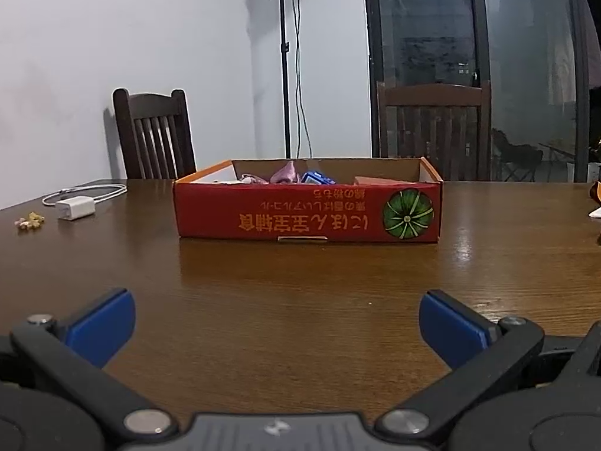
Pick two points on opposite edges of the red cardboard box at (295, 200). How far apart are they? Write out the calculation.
Real size ≈ 32.4 cm
Opposite edges: (174, 200), (441, 200)
Apparent size = 441 - 174 = 267 px
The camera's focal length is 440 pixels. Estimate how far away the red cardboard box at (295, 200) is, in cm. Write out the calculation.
Distance from the camera = focal length × real size / apparent size = 440 × 32.4 / 267 = 53.4 cm
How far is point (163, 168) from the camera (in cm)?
133.3
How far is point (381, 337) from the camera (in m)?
0.297
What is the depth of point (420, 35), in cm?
212.7
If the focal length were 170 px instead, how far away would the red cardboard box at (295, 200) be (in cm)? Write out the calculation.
Distance from the camera = focal length × real size / apparent size = 170 × 32.4 / 267 = 20.6 cm
